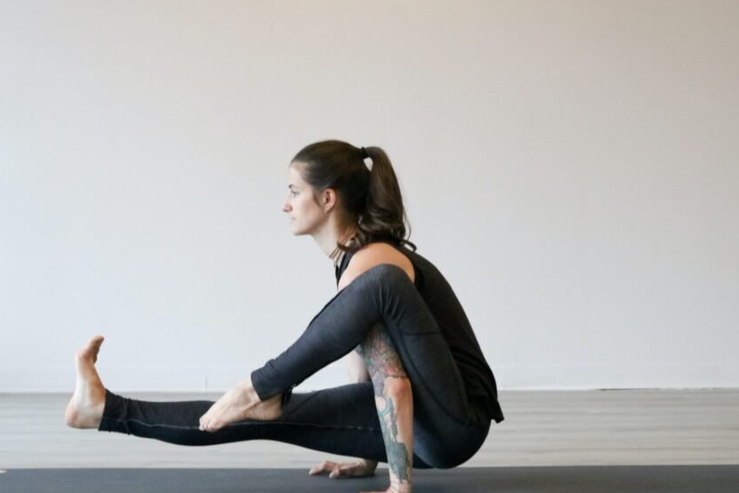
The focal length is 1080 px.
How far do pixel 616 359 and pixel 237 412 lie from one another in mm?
2672

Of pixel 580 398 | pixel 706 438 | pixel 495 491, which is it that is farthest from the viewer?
pixel 580 398

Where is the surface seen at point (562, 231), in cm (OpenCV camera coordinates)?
(83, -6, 468)

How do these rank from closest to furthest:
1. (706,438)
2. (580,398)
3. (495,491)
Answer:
1. (495,491)
2. (706,438)
3. (580,398)

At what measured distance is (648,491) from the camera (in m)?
2.59

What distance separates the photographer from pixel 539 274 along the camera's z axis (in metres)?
4.67

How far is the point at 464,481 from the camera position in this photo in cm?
273

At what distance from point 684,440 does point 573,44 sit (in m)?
1.95

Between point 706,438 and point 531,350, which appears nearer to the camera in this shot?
point 706,438

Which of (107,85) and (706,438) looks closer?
(706,438)

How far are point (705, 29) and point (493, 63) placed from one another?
36.2 inches

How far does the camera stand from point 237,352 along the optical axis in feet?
15.3

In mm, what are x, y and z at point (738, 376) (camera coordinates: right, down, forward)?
(1592, 562, 4688)

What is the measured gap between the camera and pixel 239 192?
183 inches

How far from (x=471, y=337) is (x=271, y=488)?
621mm

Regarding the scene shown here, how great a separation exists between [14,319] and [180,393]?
2.59 feet

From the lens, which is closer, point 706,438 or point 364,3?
point 706,438

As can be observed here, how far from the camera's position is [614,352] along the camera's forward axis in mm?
4679

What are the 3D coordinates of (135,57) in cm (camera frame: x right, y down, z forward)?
(-100, -80, 460)

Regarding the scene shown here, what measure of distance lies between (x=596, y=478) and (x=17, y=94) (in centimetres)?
303

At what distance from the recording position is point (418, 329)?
7.74 feet

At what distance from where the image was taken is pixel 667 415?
392 cm

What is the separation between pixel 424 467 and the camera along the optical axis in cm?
264
